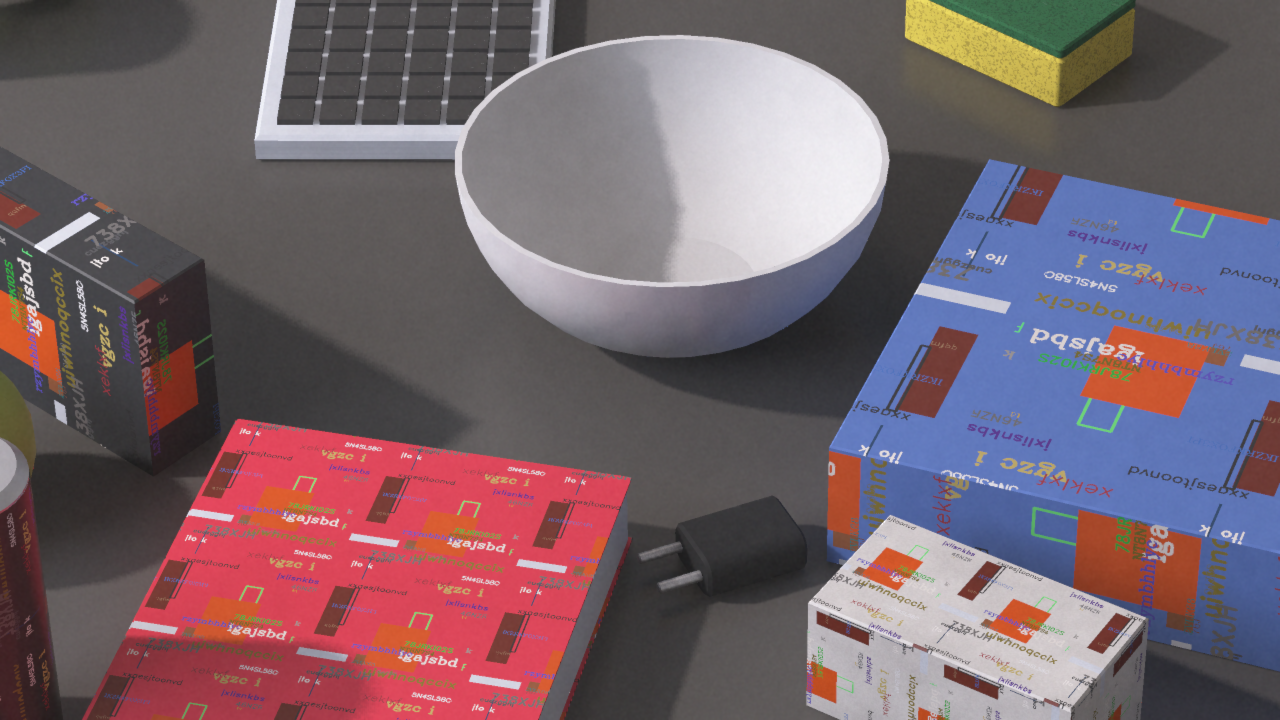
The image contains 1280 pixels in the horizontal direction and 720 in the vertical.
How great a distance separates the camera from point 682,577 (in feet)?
5.243

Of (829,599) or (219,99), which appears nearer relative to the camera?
(829,599)

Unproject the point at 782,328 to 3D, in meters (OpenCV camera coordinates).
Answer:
(0.059, -0.013, 1.706)

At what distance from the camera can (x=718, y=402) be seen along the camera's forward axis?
170.2cm

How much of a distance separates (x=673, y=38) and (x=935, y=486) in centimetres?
29.8

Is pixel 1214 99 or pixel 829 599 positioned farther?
pixel 1214 99

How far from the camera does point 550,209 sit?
177.8 centimetres

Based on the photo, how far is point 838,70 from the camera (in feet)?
6.212

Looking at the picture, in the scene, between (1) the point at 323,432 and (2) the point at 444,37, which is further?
(2) the point at 444,37

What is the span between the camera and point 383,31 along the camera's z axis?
189.3 cm

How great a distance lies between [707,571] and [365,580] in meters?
0.134

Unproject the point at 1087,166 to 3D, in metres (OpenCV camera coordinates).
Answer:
(0.200, -0.086, 1.831)

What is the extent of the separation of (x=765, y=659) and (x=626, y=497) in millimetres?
91

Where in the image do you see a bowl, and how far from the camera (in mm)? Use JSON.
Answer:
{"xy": [671, 190], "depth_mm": 1797}

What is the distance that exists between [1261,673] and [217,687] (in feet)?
1.303

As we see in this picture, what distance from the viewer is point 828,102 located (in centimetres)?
176.4

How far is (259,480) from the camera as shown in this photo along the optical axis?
161.6cm

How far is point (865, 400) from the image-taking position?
1607mm
